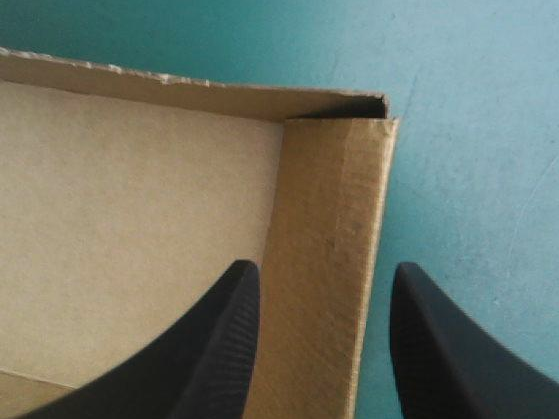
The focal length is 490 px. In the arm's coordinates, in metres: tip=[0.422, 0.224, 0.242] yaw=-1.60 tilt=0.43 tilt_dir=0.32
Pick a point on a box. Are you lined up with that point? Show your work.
Box: pixel (143, 179)
Going straight down, the gripper lands at: (347, 262)
Offset right in the image ≈ -0.126 m
Offset up in the image ≈ 0.030 m
Image right, in the arm's axes = (cos(yaw), sin(yaw)) = (cos(-1.60), sin(-1.60)) = (-0.029, -1.000)
Image up, in the arm's axes = (-sin(yaw), cos(yaw)) = (1.000, -0.029)
Move = offset right × image right + offset up × image up = -0.126 × (-0.029, -1.000) + 0.030 × (1.000, -0.029) = (0.034, 0.125) m
New position = tip + move = (0.422, 0.224) + (0.034, 0.125) = (0.456, 0.349) m
Length of the move = √(0.034² + 0.125²) = 0.130 m
Lined up (within 0.02 m)? 0.130 ≥ 0.02, so no
